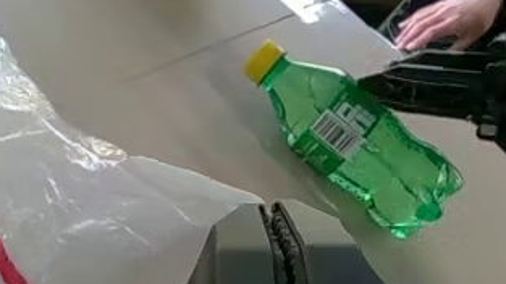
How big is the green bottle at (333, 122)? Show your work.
Actual size ≈ 16.3 cm
Endpoints: (254, 52), (440, 217)
Apparent size = sqrt((440 - 254)^2 + (217 - 52)^2) = 249 px
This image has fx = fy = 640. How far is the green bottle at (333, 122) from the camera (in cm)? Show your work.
Distance from the camera = focal length * actual size / apparent size = 640 * 16.3 / 249 = 41.9 cm
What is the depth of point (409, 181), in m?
0.406
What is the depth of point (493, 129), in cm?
36.9
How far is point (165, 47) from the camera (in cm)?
43.4
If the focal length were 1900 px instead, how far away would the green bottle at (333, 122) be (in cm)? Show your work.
Distance from the camera = focal length * actual size / apparent size = 1900 * 16.3 / 249 = 124.4 cm
